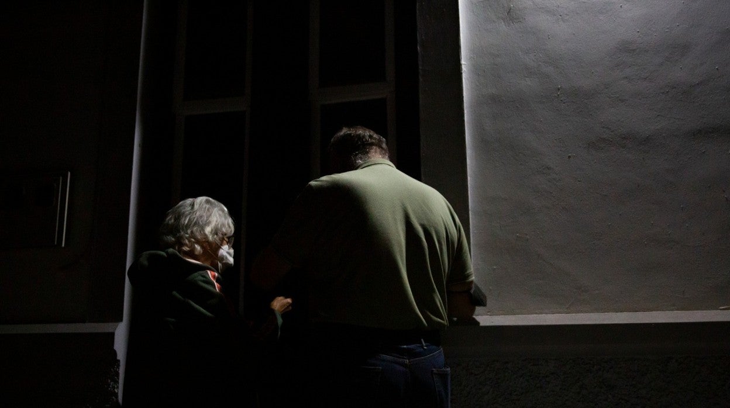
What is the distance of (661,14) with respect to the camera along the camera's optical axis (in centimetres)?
297

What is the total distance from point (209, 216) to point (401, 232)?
3.35 ft

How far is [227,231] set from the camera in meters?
2.75

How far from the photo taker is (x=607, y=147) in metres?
2.85

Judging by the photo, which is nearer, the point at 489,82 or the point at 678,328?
the point at 678,328

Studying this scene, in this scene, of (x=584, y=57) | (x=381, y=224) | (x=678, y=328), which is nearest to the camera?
(x=381, y=224)

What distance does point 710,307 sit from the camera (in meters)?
2.66

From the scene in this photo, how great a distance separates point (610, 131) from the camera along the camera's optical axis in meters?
2.86

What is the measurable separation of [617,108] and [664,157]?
319 mm

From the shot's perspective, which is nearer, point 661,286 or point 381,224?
point 381,224

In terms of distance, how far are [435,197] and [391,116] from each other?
975mm

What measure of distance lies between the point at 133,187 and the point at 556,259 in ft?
7.11

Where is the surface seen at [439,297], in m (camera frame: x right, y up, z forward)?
(0.27, -0.34, 2.18)

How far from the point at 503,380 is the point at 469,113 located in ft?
4.18

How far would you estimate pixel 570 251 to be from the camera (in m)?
2.77

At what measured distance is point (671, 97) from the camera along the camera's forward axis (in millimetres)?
2867

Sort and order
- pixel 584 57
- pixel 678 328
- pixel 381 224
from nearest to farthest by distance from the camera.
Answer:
pixel 381 224 → pixel 678 328 → pixel 584 57

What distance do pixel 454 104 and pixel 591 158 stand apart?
2.31ft

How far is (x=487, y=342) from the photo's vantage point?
2.60 meters

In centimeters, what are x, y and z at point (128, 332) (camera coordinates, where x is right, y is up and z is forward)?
(-120, -65, 300)

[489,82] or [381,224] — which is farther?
[489,82]

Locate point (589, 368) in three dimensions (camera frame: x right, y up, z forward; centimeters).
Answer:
(97, -71, 256)

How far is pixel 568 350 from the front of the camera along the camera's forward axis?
258 centimetres
